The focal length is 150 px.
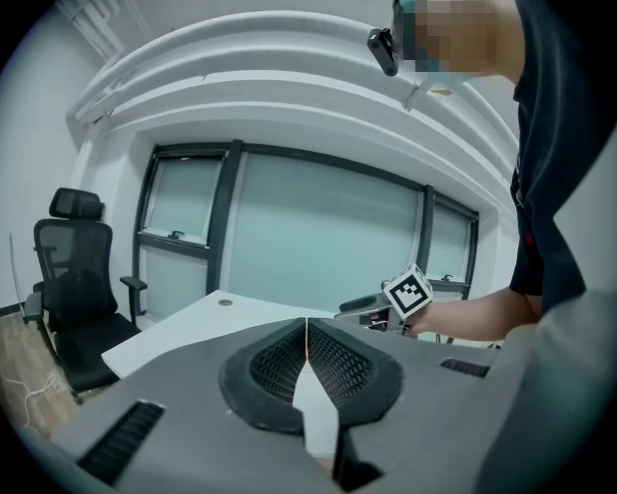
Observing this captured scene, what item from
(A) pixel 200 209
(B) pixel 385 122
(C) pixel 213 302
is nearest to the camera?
(C) pixel 213 302

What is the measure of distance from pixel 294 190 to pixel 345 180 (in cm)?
43.8

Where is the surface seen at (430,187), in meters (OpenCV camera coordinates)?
(1.157, -0.555, 1.141)

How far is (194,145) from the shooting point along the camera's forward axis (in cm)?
97.9

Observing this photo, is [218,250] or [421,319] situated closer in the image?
[421,319]

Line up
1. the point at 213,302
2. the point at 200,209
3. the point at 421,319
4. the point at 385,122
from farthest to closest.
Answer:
the point at 200,209 > the point at 385,122 > the point at 213,302 > the point at 421,319

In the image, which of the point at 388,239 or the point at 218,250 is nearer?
the point at 218,250

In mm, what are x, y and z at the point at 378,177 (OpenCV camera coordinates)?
(610, -598, 1166)

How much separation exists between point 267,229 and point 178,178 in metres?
1.00

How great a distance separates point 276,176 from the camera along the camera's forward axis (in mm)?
1123

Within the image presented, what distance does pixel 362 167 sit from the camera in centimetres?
112.4

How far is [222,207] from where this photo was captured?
1005 millimetres

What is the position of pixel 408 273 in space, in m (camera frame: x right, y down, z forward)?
(0.170, 0.045, 0.227)

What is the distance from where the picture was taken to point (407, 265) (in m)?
1.25

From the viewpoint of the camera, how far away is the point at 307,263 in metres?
1.18

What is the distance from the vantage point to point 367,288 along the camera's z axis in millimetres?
1227

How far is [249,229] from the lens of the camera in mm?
1130

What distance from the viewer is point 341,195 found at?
1170 mm

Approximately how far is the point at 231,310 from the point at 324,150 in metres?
1.20

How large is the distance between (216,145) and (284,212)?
2.749 ft

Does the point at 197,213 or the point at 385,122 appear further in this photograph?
the point at 197,213

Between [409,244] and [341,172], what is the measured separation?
89.0cm

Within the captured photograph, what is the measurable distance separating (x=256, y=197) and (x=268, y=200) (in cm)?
10.1
